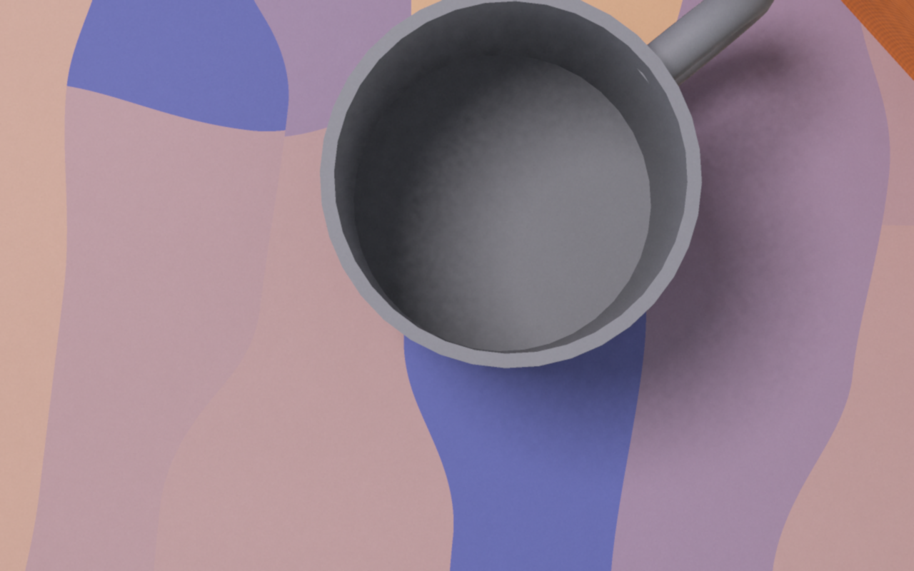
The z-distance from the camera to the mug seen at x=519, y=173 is 18.0 inches.
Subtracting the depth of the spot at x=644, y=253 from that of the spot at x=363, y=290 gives -2.6 inches.
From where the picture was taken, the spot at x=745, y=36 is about 18.2 inches away.
